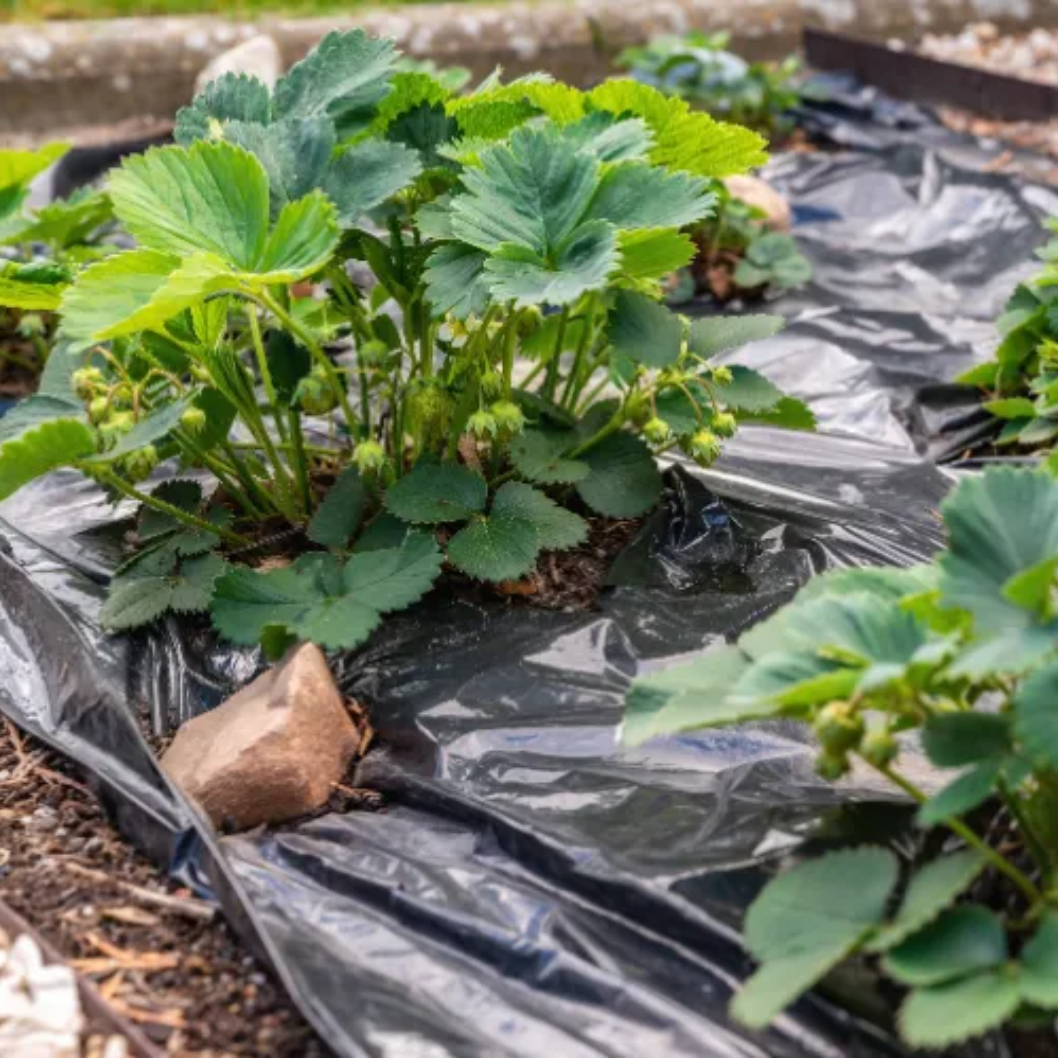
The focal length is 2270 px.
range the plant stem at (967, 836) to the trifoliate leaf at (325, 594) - 0.40 meters
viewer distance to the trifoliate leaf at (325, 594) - 1.16 meters
